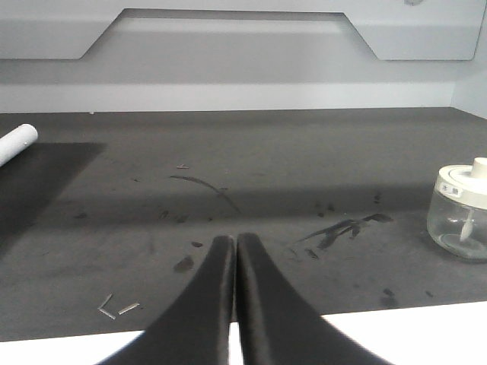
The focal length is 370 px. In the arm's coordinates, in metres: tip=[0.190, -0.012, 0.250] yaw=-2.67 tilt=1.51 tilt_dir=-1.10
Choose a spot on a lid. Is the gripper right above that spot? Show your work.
Lid: pixel (462, 182)
Where the gripper would land: below the image
Error right in the image ~ 0.240 m
Error up in the image ~ 0.244 m
Image right, in the arm's axes = (cos(yaw), sin(yaw)) = (cos(-2.67), sin(-2.67)) = (-0.891, -0.454)
Image up, in the arm's axes = (-sin(yaw), cos(yaw)) = (0.454, -0.891)
Move = error right * image right + error up * image up = 0.240 * (-0.891, -0.454) + 0.244 * (0.454, -0.891) = (-0.103, -0.326) m
New position = tip + move = (0.190, -0.012) + (-0.103, -0.326) = (0.087, -0.338) m
Distance to move = sqrt((-0.103)**2 + (-0.326)**2) = 0.342 m
Lined up (within 0.02 m)? 0.342 >= 0.02, so no
